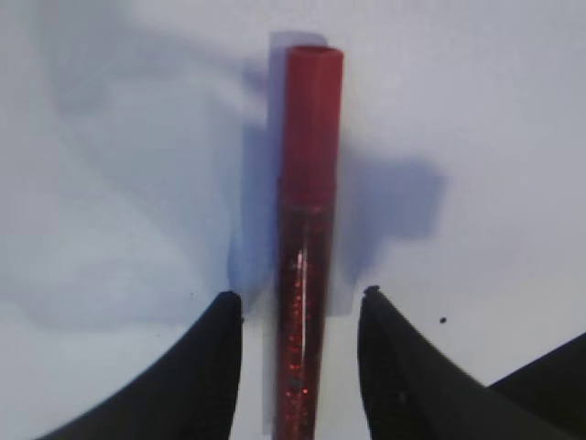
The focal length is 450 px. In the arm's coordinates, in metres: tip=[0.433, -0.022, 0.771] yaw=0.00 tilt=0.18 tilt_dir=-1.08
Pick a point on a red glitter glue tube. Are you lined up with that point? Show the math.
Red glitter glue tube: pixel (314, 66)
Where the gripper would land: (301, 323)
Gap right in the image ≈ 0.002 m
Gap up in the image ≈ 0.068 m
Image right, in the arm's axes = (cos(yaw), sin(yaw)) = (cos(0.00), sin(0.00)) = (1.000, 0.000)
Image up, in the arm's axes = (-sin(yaw), cos(yaw)) = (0.000, 1.000)
Move = gap right × image right + gap up × image up = 0.002 × (1.000, 0.000) + 0.068 × (0.000, 1.000) = (0.002, 0.068) m
New position = tip + move = (0.433, -0.022) + (0.002, 0.068) = (0.435, 0.046) m
Length of the move = √(0.002² + 0.068²) = 0.068 m
Lined up (within 0.02 m)? 0.068 ≥ 0.02, so no
